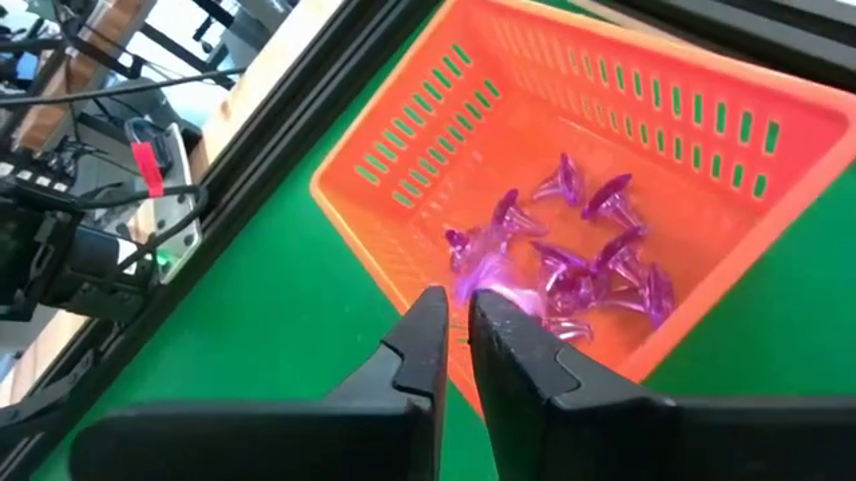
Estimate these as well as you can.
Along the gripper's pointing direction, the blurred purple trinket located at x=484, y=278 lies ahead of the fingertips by 7.7 centimeters.
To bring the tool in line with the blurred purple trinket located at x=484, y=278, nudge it right.
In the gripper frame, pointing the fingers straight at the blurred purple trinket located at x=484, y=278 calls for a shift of 1.5 centimeters to the right and 2.8 centimeters down.
